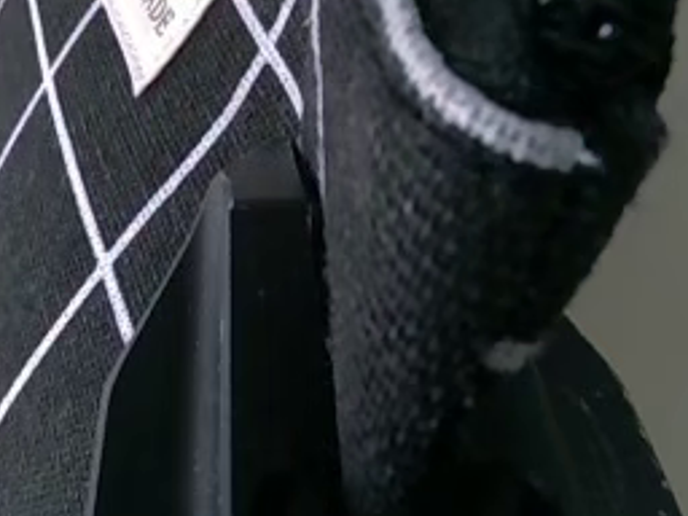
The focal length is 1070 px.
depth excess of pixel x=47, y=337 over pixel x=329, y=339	7.2 cm
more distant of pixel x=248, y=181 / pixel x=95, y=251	Pixel x=95, y=251
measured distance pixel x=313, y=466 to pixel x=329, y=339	0.9 cm
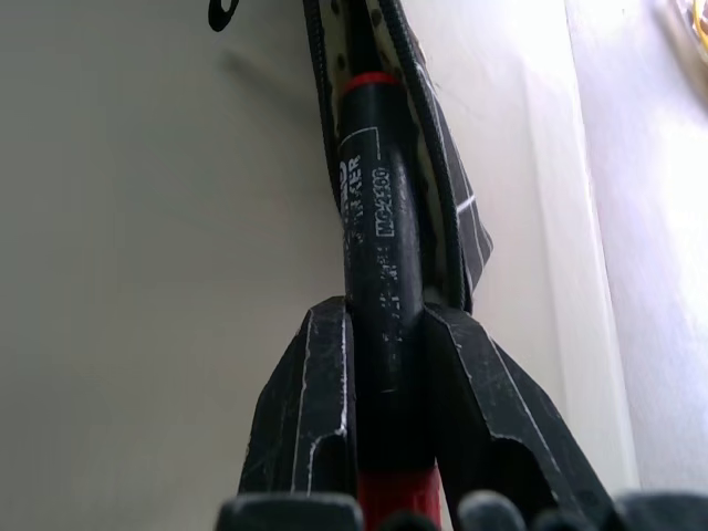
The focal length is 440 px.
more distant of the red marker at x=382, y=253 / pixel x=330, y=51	Pixel x=330, y=51
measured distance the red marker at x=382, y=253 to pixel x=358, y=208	1.3 cm
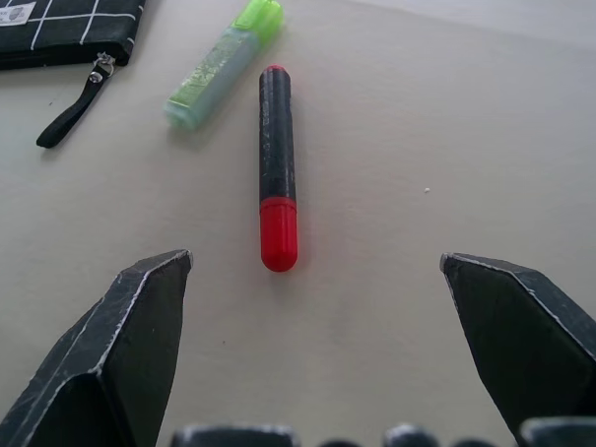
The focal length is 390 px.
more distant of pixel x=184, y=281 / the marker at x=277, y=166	The marker at x=277, y=166
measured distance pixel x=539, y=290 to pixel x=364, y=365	9.4 cm
